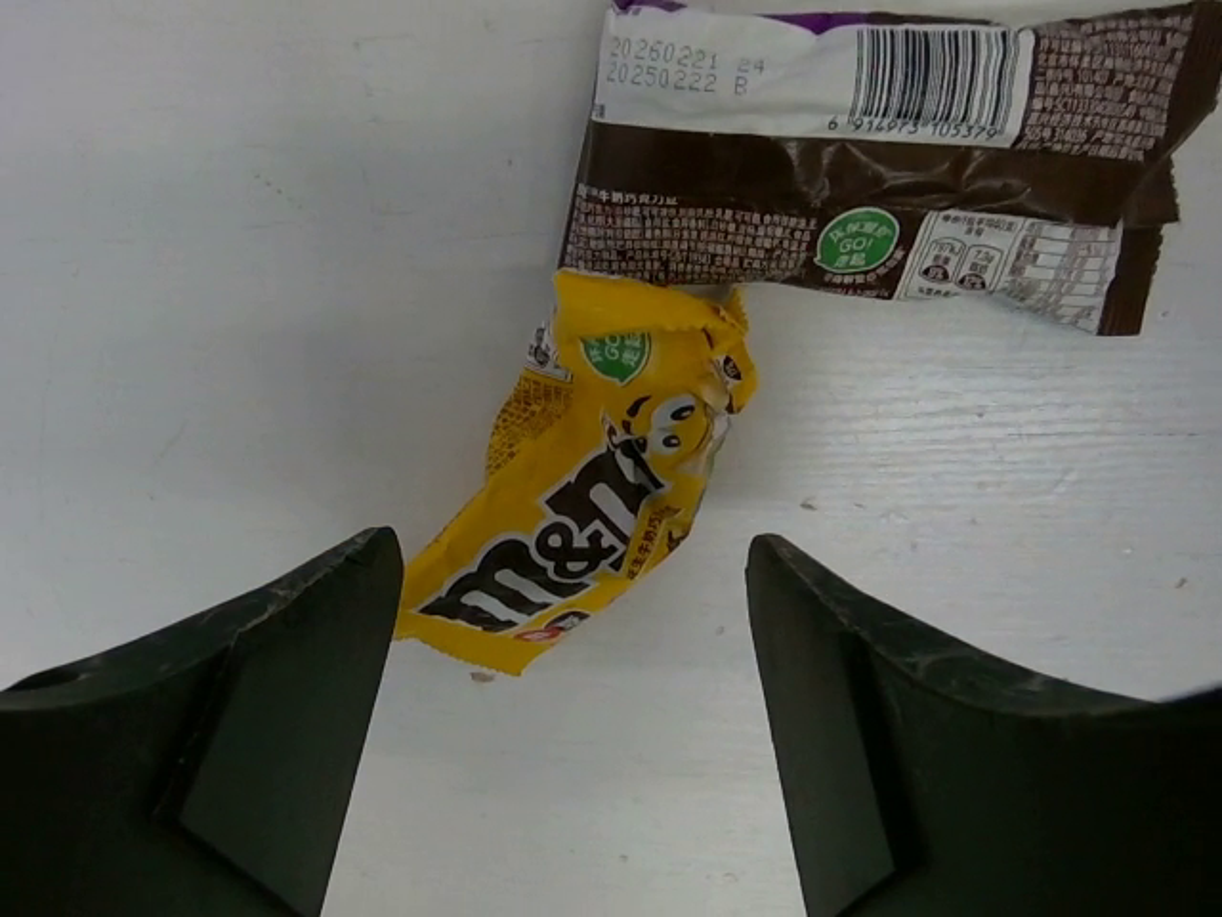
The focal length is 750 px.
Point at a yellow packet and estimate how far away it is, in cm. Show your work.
Pixel: (592, 507)
Edge pixels: (493, 426), (689, 528)
Span in the image = √((689 − 493)² + (528 − 426)²) = 221 px
Physical span ≈ 5.3 cm
Depth = focal length × physical span / span in the image = 750 × 5.3 / 221 = 18.0 cm
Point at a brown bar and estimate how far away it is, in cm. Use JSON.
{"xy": [841, 153], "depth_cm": 13.9}
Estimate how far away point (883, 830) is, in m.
0.08
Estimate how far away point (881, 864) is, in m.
0.08
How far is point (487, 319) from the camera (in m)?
0.18
